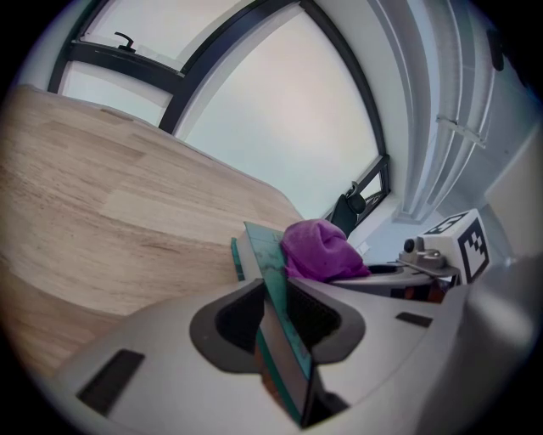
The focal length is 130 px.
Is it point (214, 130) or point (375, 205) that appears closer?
point (214, 130)

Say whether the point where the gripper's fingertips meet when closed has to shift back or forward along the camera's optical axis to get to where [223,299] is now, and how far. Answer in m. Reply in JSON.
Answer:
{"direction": "back", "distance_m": 0.042}

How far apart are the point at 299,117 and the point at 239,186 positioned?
2.369ft

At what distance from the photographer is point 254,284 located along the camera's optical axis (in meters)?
0.097

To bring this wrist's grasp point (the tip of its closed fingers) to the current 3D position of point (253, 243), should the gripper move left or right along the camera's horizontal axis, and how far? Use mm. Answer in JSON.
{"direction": "left", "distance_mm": 28}

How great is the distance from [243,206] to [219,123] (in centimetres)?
64.2

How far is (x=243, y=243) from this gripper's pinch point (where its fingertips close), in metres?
0.060

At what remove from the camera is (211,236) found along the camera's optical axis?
0.146m

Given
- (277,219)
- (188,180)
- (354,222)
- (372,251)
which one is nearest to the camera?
(188,180)

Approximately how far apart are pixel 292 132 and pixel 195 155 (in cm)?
69.7

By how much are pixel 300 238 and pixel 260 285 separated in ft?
0.194

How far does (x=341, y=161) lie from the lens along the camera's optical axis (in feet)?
3.423

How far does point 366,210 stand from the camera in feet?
6.167

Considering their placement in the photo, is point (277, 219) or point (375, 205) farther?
point (375, 205)

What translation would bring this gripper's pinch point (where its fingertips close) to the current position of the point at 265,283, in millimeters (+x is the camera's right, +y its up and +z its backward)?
(-14, -11, -6)

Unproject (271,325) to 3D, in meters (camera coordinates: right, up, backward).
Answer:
(-0.001, -0.101, -0.097)

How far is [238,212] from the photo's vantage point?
8.86 inches

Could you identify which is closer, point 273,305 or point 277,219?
point 273,305

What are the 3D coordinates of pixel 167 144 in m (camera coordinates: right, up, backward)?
(-0.245, 0.171, -0.225)

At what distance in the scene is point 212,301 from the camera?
65 mm

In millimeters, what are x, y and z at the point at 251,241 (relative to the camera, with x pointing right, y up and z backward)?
(-22, -25, -130)

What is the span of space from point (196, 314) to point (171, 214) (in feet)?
0.396

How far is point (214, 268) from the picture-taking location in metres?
0.118

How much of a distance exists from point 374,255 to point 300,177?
5.530 ft

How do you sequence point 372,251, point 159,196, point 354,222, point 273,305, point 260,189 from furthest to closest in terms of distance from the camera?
1. point 372,251
2. point 354,222
3. point 260,189
4. point 159,196
5. point 273,305

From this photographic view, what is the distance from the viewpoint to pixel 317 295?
7.3 cm

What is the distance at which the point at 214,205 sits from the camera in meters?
0.193
